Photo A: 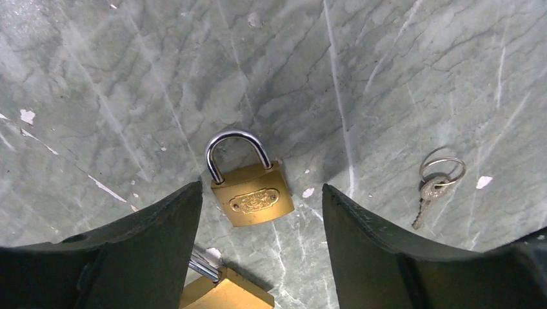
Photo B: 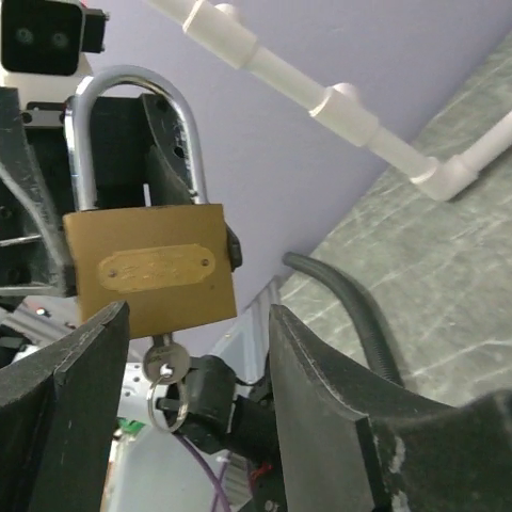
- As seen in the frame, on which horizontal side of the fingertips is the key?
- Left
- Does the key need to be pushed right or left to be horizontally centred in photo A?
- Left
